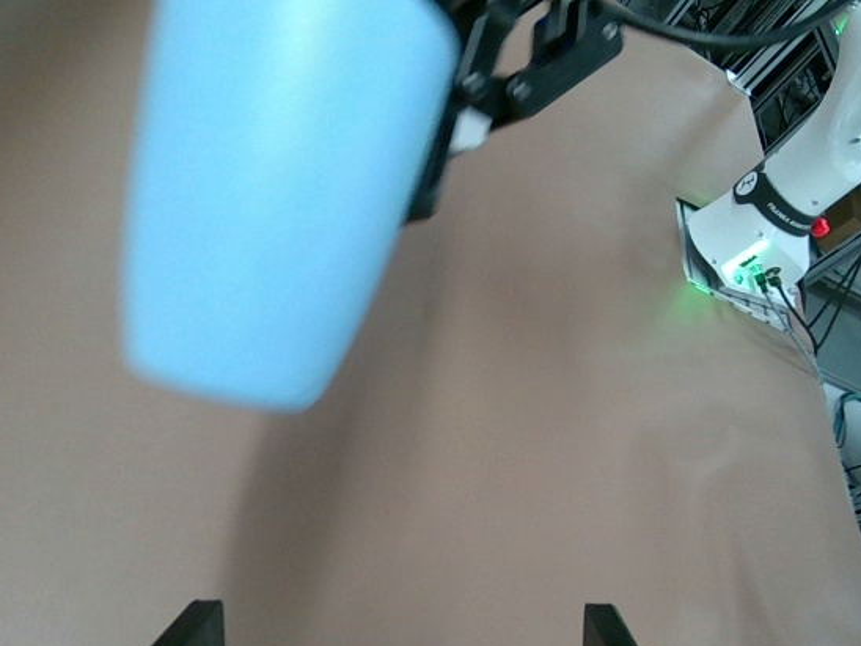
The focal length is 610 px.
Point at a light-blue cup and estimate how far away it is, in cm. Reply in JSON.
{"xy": [291, 113], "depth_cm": 22.4}
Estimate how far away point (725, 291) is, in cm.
95.8
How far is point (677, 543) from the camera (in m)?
0.67
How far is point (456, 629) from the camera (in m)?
0.51
